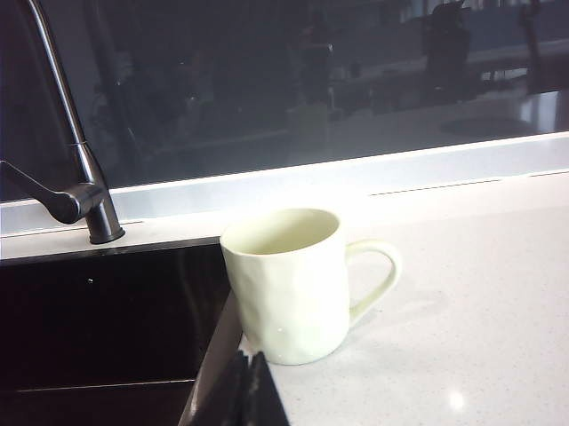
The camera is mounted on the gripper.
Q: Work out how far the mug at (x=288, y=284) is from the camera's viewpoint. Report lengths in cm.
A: 26 centimetres
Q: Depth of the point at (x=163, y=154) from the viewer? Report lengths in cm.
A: 63 centimetres
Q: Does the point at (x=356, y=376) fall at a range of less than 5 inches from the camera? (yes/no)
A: no
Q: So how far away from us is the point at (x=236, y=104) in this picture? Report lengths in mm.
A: 601 millimetres
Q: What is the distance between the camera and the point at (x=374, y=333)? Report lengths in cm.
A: 31 centimetres
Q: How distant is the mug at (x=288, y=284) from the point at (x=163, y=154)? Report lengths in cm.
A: 44 centimetres
